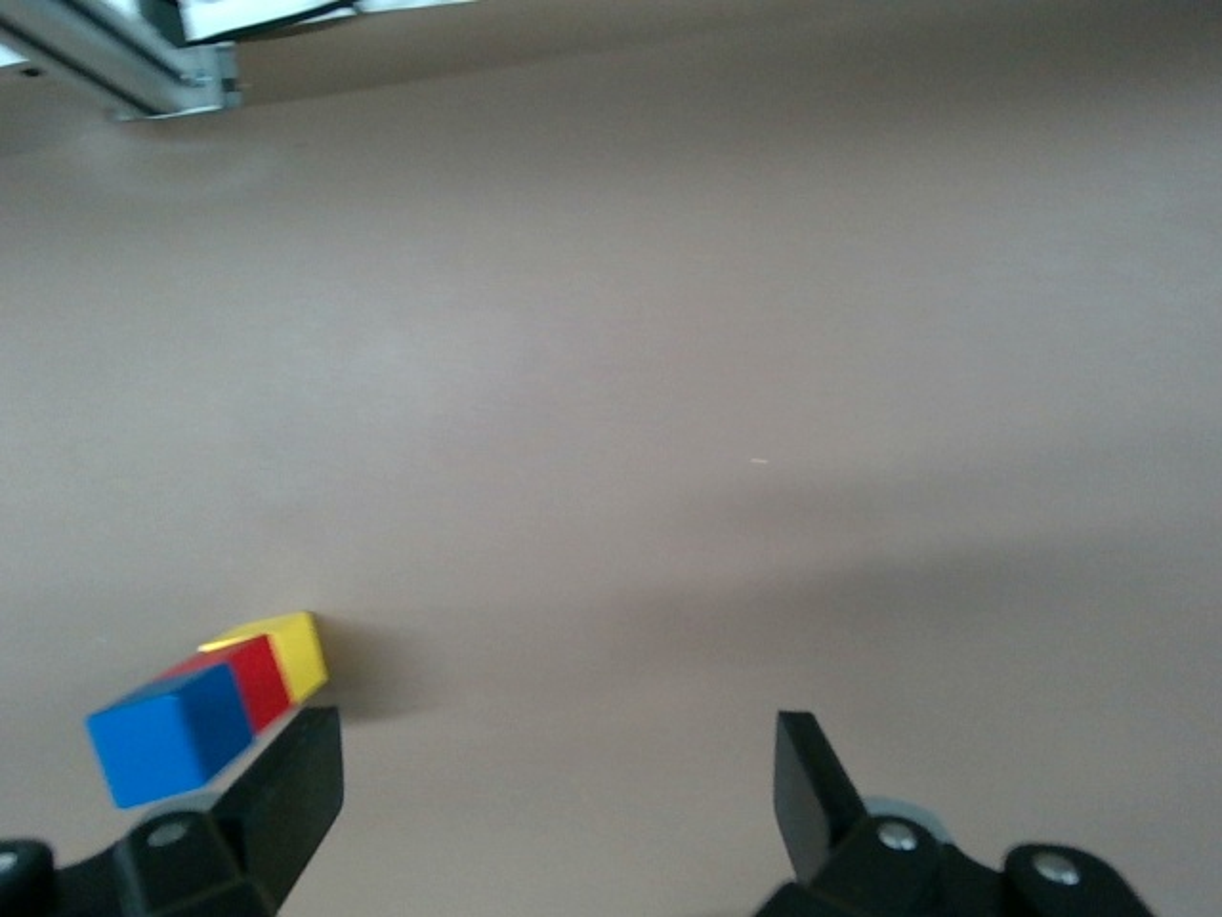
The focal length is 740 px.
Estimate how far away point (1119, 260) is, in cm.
46.7
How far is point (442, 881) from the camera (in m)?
0.517
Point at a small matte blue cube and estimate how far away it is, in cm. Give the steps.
Position in the image: (167, 736)
Edge pixels: (154, 683), (190, 790)
Apparent span = sqrt((190 - 154)^2 + (790 - 683)^2) = 113 px
Real span: about 5.8 cm
Depth = focal length * real span / apparent span = 740 * 5.8 / 113 = 38.0 cm
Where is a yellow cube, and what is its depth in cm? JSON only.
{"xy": [291, 631], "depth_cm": 48.1}
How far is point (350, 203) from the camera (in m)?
0.483
